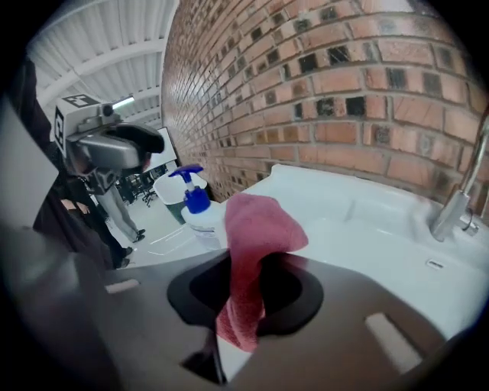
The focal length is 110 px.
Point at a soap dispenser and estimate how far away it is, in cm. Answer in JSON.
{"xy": [202, 214], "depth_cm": 13.2}
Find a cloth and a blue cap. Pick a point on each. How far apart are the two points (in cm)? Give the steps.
Cloth: pixel (260, 228), depth ≈ 8.4 cm
Blue cap: pixel (195, 200), depth ≈ 12.7 cm
Offset in the image plane ≈ 7.2 cm
Depth offset = 12.7 − 8.4 = 4.3 cm
Total distance = √(offset in the image plane² + depth offset²) = √(7.2² + 4.3²) = 8.4 cm
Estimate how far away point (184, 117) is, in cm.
106.3
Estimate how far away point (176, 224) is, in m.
1.72
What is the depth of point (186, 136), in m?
1.29
